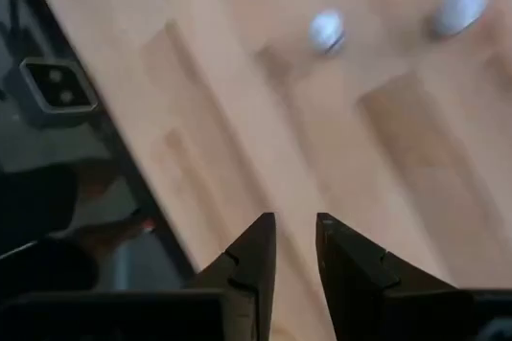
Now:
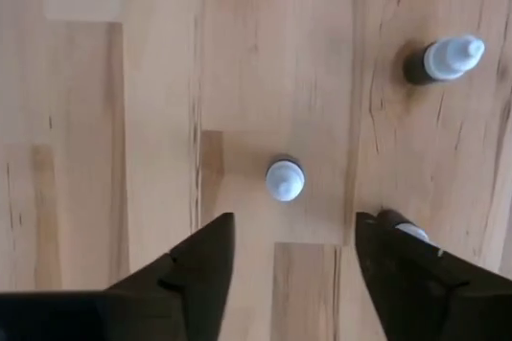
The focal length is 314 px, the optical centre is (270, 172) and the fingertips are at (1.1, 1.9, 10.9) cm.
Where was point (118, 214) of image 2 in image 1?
[236, 148]
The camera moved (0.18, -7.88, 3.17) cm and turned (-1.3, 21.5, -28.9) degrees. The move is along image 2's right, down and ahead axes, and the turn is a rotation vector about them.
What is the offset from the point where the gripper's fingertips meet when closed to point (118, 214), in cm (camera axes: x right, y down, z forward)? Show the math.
Same point in image 1: (236, 148)
Lens distortion: small
Without the rotation = (236, 148) rotated by (1.3, -21.5, 28.9) degrees = (131, 91)
Disparity in y = 91 - 214 = -123 px
Pixels from centre = 91 - 172 = -81 px
Depth = (focal length · move down - pixels from centre · move ahead) / disparity = (314 · (-7.88) - (-81) · 3.17) / (-123) = (-2474.32 - (-256.77)) / (-123) = -2217.55 / (-123) = 18.0 cm
Right of the camera = (x - centre x) · depth / focal length = (118 - 270) · 18.0 / 314 = -8.7 cm
Down from the camera = (y - centre y) · depth / focal length = (214 - 172) · 18.0 / 314 = 2.4 cm
From the fingertips = (right, down, depth) - fingertips = (-8.7, 2.4, 18.0) - (1.1, 1.9, 10.9) = (-9.8, 0.5, 7.1) cm
Is that point where the fingertips would close? no
